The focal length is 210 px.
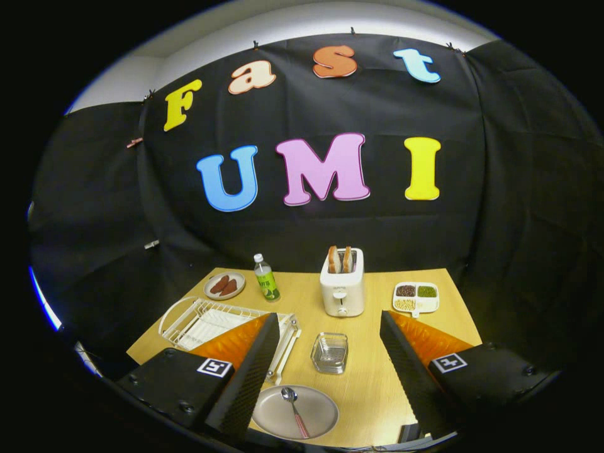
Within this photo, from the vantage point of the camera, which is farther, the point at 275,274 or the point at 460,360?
the point at 275,274

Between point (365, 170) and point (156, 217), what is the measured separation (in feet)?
3.80

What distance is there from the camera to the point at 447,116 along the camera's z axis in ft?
1.94

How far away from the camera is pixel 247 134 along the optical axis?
0.80 meters

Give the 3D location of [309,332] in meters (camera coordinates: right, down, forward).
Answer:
(0.011, 0.350, 0.523)

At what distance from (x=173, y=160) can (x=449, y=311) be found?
1.42 meters

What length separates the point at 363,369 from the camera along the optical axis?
1.151ft

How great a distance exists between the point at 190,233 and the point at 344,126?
992 millimetres

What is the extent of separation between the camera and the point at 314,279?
801 mm

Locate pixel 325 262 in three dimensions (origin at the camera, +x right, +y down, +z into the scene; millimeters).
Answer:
(74, 132, 646)

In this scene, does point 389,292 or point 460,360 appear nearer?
point 460,360

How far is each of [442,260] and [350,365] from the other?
0.74m

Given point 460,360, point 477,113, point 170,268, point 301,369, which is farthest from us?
point 170,268

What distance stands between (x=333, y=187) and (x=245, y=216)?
1.370ft

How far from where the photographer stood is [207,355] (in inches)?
3.08

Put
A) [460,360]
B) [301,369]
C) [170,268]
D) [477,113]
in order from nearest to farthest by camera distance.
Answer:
[460,360], [301,369], [477,113], [170,268]

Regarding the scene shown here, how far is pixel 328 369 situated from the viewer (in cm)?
35.2

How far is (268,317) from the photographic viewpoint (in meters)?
0.13

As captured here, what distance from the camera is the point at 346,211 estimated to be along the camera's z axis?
0.82m

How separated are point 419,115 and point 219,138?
0.88 metres

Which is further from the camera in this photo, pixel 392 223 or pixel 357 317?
pixel 392 223

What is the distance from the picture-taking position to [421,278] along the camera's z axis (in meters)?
0.66

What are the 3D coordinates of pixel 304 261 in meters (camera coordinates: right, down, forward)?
(0.011, 0.184, 0.937)
